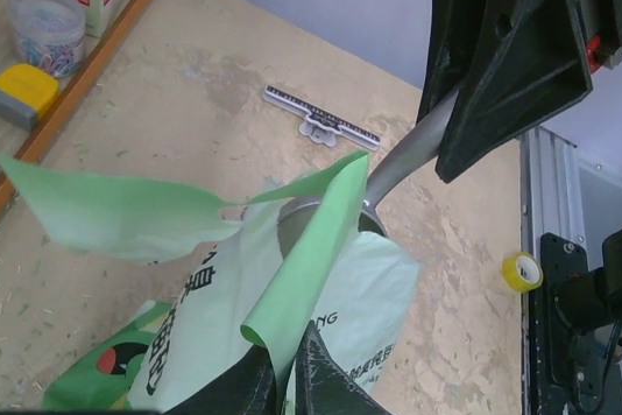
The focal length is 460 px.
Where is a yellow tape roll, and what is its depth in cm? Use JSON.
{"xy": [522, 272], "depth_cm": 55.8}
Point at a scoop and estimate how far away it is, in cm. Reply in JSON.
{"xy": [418, 147], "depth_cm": 23.6}
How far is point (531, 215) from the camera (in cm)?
60.4
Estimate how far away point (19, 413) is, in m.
0.034
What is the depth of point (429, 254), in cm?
51.6
